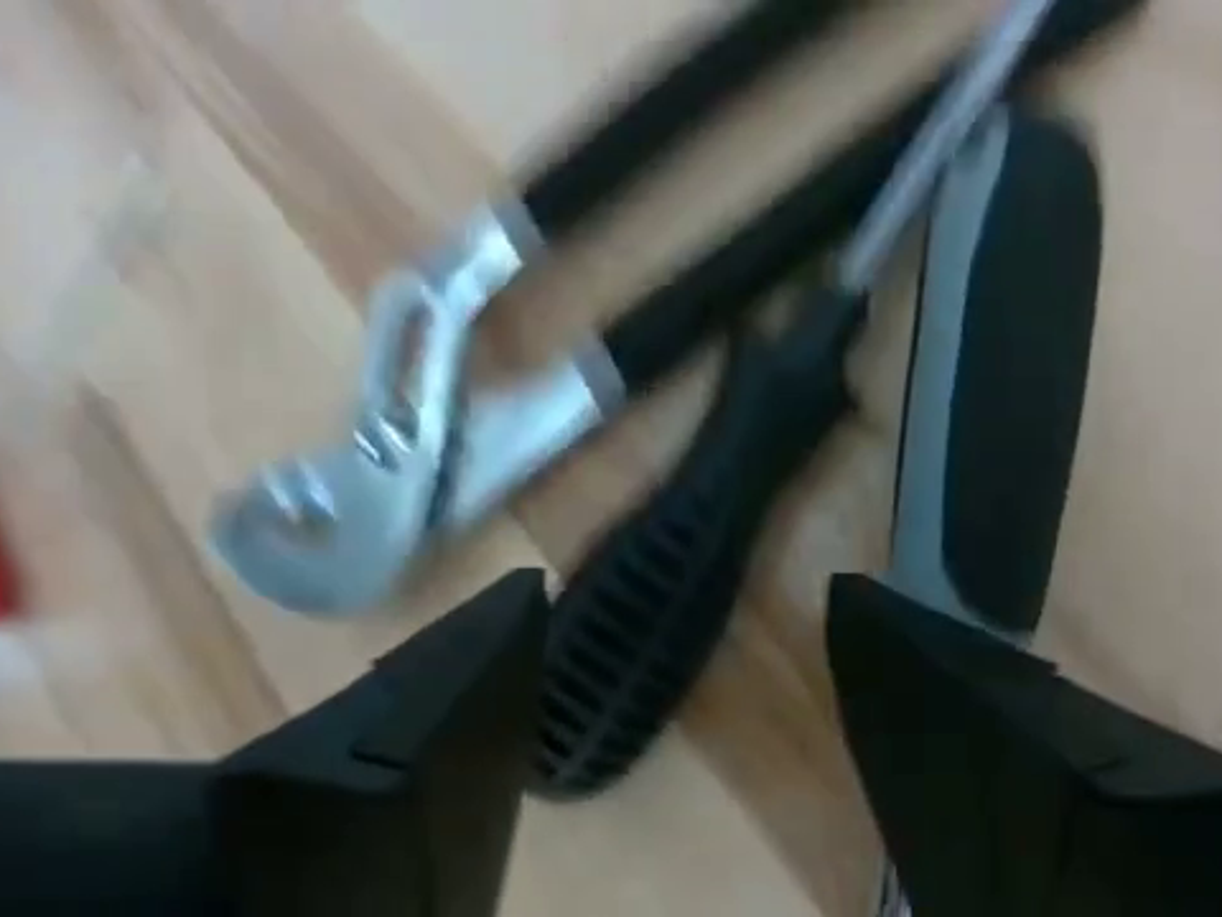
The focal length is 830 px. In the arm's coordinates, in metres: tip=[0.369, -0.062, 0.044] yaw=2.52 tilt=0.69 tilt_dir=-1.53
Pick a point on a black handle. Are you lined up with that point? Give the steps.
Black handle: pixel (645, 602)
Spot straight below the gripper: (773, 610)
Error right in the image ≈ -0.016 m
Error up in the image ≈ 0.001 m
Image right, in the arm's axes = (cos(yaw), sin(yaw)) = (cos(2.52), sin(2.52)) = (-0.813, 0.582)
Image up, in the arm's axes = (-sin(yaw), cos(yaw)) = (-0.582, -0.813)
Move = error right * image right + error up * image up = -0.016 * (-0.813, 0.582) + 0.001 * (-0.582, -0.813) = (0.012, -0.010) m
Goal = tip + move = (0.369, -0.062) + (0.012, -0.010) = (0.381, -0.072) m
Length of the move = sqrt(0.012^2 + (-0.010)^2) = 0.016 m
Lined up (within 0.02 m)? 0.016 < 0.02, so yes
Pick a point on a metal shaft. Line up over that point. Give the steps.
Metal shaft: pixel (973, 92)
Spot straight below the gripper: (773, 610)
Error right in the image ≈ 0.039 m
Error up in the image ≈ 0.080 m
Image right, in the arm's axes = (cos(yaw), sin(yaw)) = (cos(2.52), sin(2.52)) = (-0.813, 0.582)
Image up, in the arm's axes = (-sin(yaw), cos(yaw)) = (-0.582, -0.813)
Move = error right * image right + error up * image up = 0.039 * (-0.813, 0.582) + 0.080 * (-0.582, -0.813) = (-0.078, -0.042) m
Goal = tip + move = (0.369, -0.062) + (-0.078, -0.042) = (0.291, -0.104) m
Length of the move = sqrt((-0.078)^2 + (-0.042)^2) = 0.089 m
Lined up already (within 0.02 m)? 0.089 >= 0.02, so no
